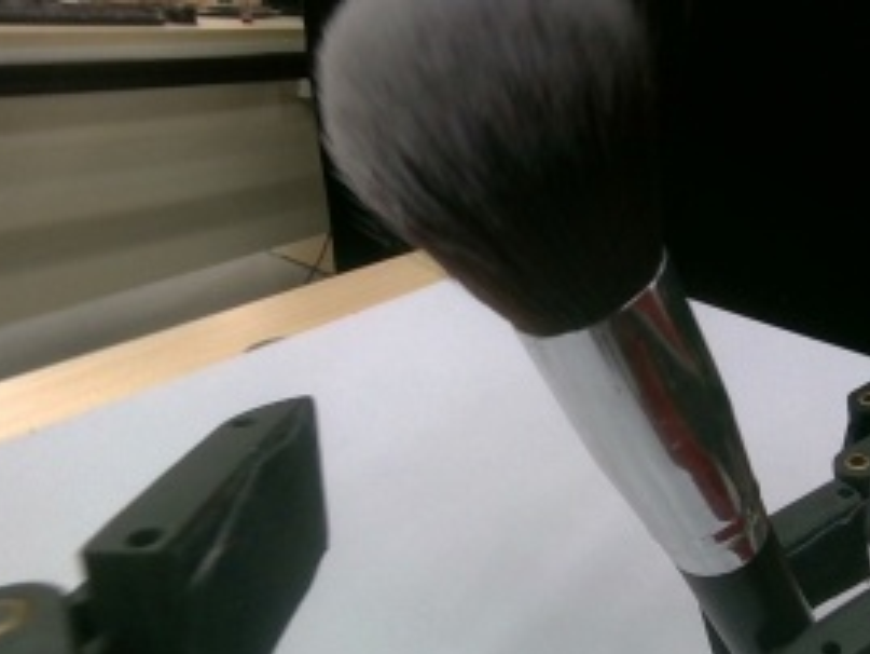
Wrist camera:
Question: Before the grasp: does the silver ferrule at x=629, y=370 fit within a 3.3 centimetres grip aperture? (yes/no)
Answer: yes

